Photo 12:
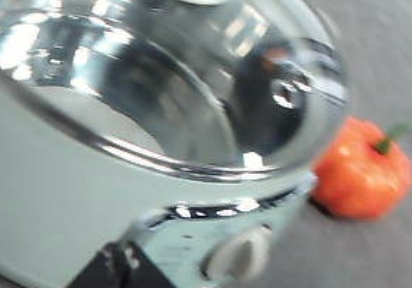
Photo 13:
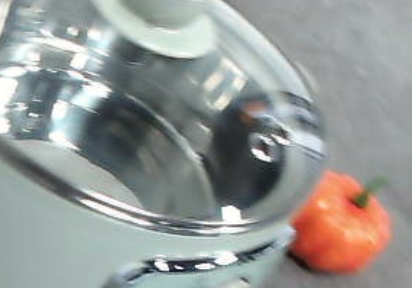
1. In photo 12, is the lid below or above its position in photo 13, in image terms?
Above.
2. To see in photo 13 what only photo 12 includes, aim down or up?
Down.
